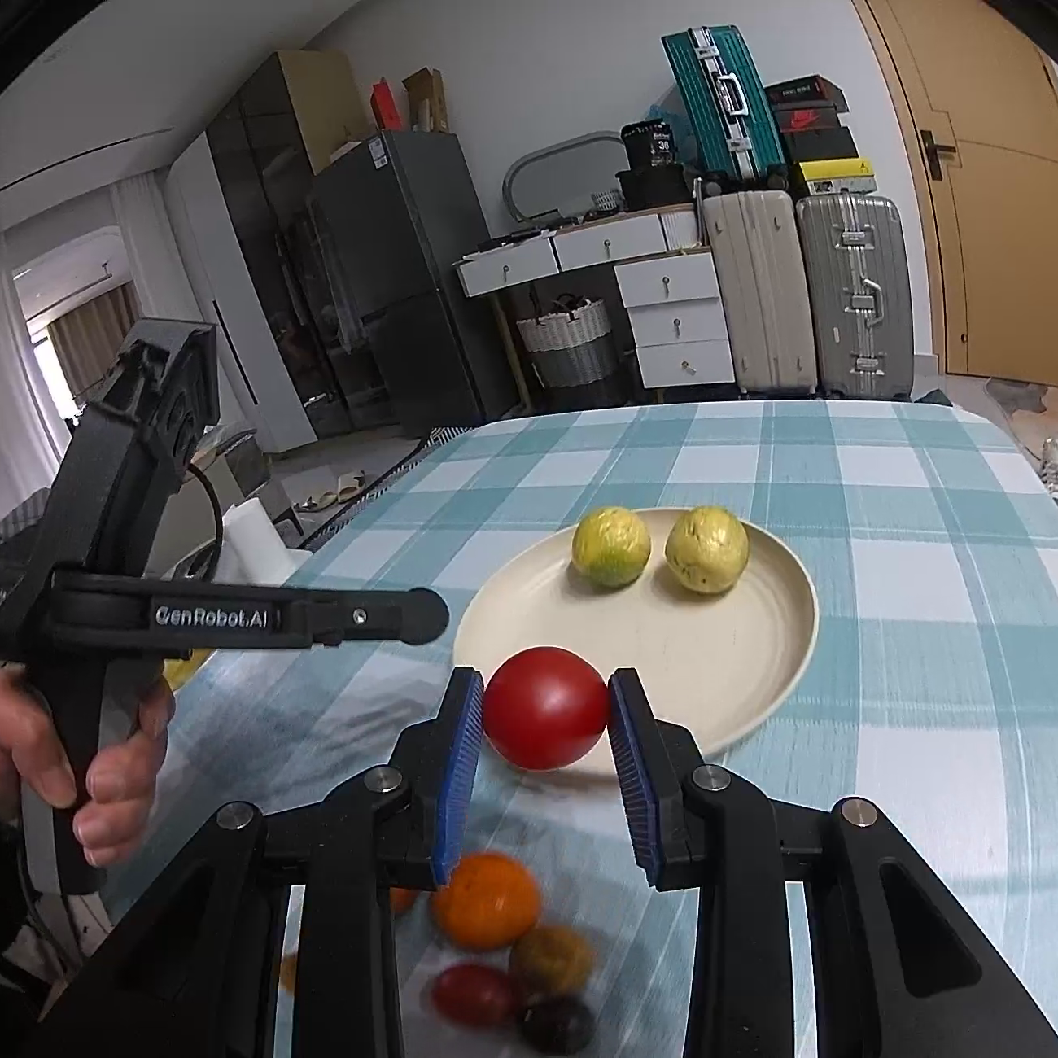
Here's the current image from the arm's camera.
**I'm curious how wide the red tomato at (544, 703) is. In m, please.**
0.030 m.

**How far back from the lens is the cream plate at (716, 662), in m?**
0.242 m.

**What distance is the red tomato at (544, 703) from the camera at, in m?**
0.108 m.

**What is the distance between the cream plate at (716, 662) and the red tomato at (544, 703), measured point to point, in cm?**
16.1 cm.

